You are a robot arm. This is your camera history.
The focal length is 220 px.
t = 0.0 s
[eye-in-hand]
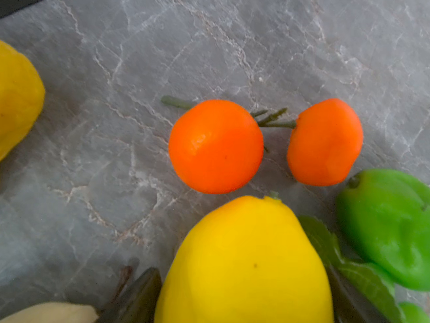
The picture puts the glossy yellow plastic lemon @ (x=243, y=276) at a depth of 6.7 cm.
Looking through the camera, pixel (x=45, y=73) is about 12.1 cm away.
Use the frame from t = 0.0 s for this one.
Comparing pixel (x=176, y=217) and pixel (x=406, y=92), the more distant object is pixel (x=406, y=92).
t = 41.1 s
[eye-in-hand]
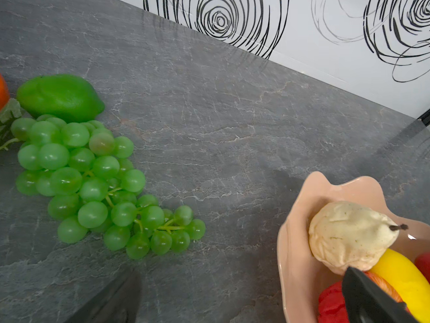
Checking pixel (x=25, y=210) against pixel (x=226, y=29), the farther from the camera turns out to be pixel (x=226, y=29).
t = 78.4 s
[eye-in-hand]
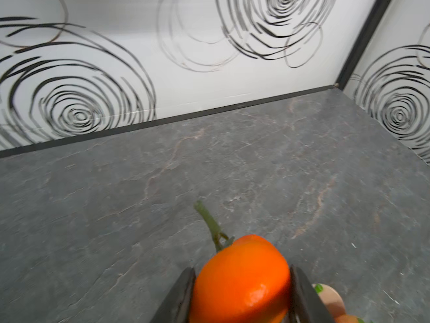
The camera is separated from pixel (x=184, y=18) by 42.8 cm.
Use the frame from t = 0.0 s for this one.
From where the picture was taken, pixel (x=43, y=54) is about 12.2 cm away.
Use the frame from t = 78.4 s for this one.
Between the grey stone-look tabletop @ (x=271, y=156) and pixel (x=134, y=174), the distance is 27.8 cm.
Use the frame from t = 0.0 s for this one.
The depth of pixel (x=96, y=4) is 12.9 cm.
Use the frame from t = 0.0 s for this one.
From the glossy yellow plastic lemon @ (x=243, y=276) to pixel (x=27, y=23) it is 15.4 cm.
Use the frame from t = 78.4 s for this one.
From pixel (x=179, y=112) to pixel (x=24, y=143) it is 30.8 cm.
